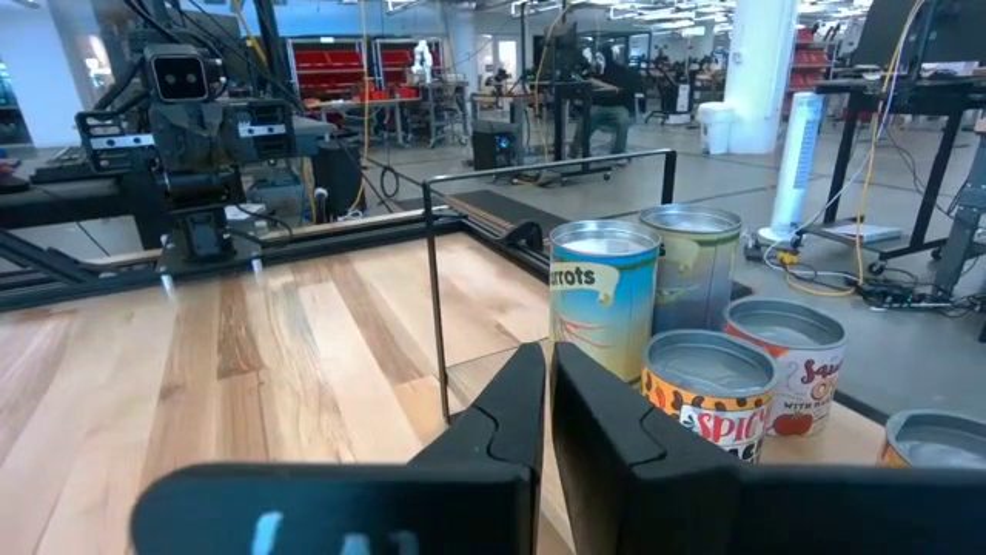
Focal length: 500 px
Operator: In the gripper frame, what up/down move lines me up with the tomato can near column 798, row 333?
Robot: 6.9 cm down
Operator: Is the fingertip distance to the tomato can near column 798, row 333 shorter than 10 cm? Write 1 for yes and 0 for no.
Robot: 0
